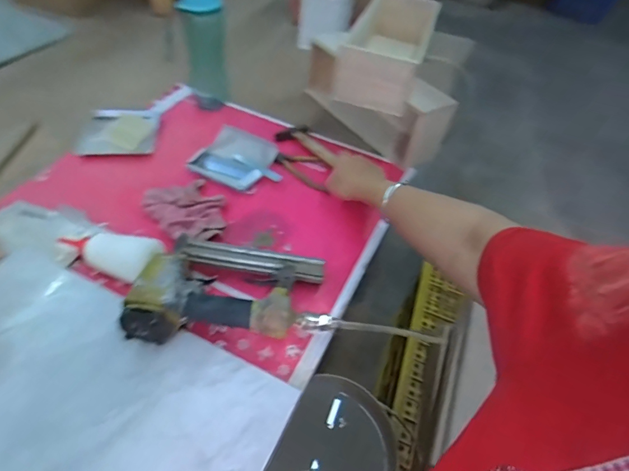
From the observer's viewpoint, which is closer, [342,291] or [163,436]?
[163,436]

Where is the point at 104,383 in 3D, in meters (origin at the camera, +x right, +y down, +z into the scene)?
(-0.232, 0.163, 0.436)

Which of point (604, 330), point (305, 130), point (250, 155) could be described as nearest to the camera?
point (604, 330)

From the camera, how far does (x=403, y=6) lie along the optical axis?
82.7 cm

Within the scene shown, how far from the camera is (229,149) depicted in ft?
2.472

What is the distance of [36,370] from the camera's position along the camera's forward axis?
0.440 meters

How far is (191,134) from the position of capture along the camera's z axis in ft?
2.639

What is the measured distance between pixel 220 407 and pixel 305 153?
50.6 centimetres

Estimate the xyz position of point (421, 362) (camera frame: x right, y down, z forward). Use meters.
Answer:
(0.244, 0.291, 0.930)

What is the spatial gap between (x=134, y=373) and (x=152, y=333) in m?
0.049

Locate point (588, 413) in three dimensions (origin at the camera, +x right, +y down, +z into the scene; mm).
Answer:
(152, 99, 229)

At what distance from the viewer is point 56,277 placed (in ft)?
1.735

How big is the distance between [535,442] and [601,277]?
0.356 ft

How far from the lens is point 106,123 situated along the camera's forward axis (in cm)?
77.3

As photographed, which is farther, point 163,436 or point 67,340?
point 67,340

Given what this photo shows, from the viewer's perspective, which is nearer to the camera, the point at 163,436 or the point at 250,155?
the point at 163,436

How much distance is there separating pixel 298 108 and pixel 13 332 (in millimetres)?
688

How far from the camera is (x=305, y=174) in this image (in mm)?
742

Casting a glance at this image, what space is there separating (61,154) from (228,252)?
0.415 metres

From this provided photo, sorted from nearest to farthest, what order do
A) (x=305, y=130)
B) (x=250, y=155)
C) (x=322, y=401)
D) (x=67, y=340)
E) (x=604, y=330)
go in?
(x=604, y=330) → (x=67, y=340) → (x=250, y=155) → (x=305, y=130) → (x=322, y=401)

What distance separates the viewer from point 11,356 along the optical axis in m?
0.455

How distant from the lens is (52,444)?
386mm

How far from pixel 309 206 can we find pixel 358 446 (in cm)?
84.5
